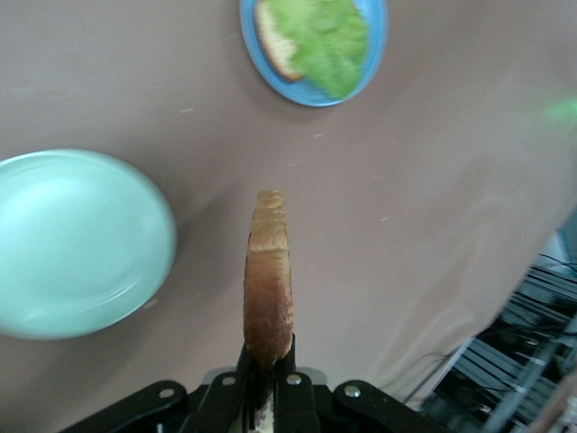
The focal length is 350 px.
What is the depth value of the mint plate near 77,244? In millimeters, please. 383 mm
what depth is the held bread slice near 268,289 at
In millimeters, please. 132 mm
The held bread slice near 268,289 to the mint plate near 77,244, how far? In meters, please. 0.339 m
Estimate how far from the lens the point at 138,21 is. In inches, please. 14.3 in
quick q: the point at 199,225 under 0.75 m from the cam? yes
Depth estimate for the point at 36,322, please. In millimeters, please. 368 mm
